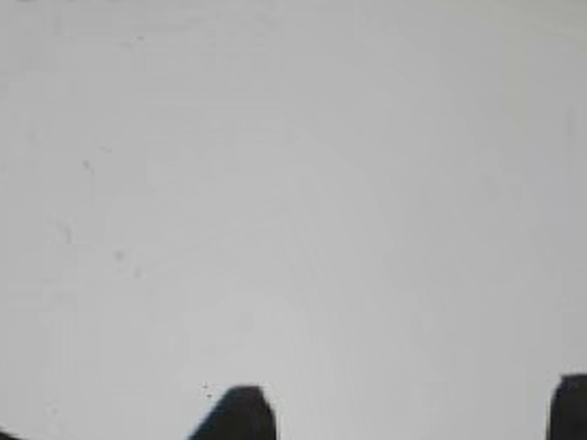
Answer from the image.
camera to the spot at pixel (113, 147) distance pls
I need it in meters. ~0.453 m
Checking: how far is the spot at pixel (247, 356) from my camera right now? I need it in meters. ~0.389 m
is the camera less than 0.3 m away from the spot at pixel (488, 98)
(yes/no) no
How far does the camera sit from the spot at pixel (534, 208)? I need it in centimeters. ~42.0 cm
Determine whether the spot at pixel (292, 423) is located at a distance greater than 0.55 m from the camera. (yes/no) no
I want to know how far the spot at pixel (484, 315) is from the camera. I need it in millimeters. ~392 mm
